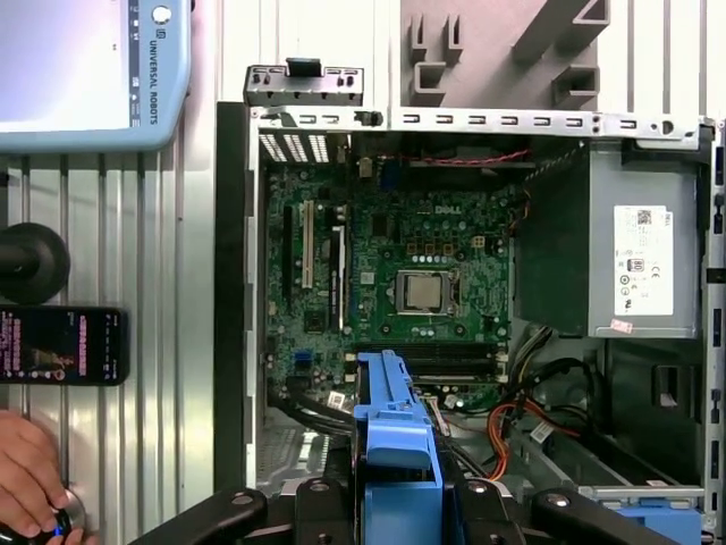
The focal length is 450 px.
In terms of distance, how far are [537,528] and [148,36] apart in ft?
1.616

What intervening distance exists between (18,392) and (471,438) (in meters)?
0.467

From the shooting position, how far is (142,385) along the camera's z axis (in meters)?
0.463

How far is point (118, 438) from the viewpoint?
46.2 cm

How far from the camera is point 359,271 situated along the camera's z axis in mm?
450

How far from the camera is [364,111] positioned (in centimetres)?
29.6

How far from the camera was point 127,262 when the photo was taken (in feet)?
1.513

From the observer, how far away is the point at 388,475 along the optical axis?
0.122 metres

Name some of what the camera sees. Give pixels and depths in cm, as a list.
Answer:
- phone [62,344]: 44.7 cm
- pendant [92,68]: 42.6 cm

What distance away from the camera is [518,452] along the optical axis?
0.419m

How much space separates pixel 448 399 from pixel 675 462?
0.624 feet

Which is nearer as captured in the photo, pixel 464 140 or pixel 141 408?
pixel 464 140

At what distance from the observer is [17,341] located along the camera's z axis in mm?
447

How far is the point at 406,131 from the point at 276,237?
19.8 centimetres

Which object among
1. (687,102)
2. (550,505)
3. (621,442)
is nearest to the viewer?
(550,505)

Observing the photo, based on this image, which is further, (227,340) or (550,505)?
(227,340)

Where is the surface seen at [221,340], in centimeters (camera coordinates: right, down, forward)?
(-9.2, 4.0, 29.2)

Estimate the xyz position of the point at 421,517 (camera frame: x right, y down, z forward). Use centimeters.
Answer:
(1.5, 6.2, 11.6)
